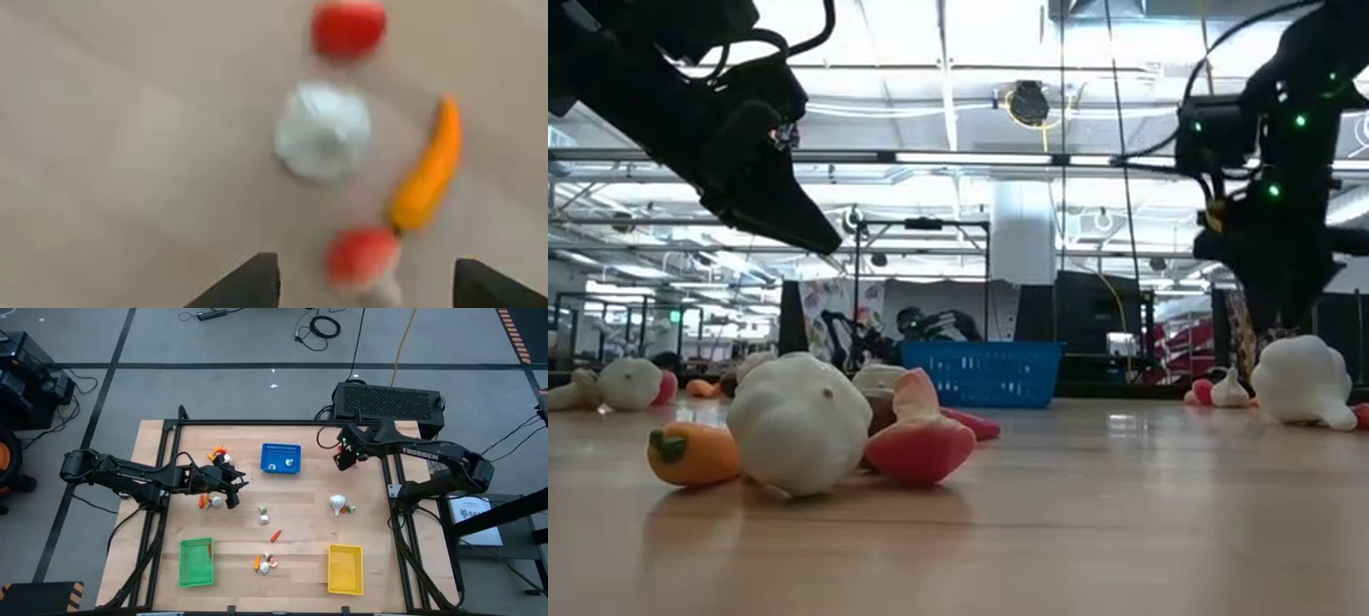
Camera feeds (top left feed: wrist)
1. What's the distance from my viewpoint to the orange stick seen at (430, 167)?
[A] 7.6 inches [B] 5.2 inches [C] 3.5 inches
A
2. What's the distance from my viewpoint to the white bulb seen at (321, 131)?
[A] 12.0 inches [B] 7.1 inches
B
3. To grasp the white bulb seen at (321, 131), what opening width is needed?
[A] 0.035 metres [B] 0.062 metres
A
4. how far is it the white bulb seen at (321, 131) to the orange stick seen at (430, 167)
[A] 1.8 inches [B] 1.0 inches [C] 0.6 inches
A
